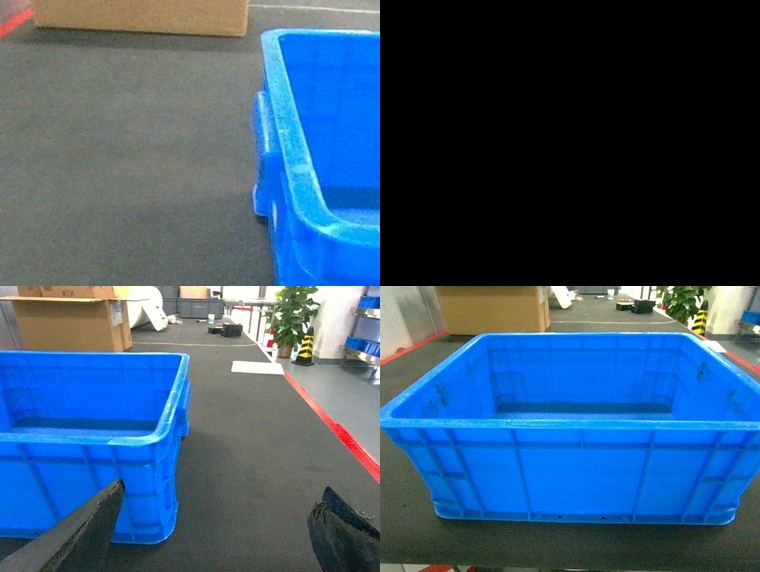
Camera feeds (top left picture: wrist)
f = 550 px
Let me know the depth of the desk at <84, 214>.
0.54 metres
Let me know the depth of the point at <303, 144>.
0.29 metres
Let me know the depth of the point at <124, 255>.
0.47 metres
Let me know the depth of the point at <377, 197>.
0.54 metres
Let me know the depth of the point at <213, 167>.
0.63 metres
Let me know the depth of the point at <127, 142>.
0.70 metres
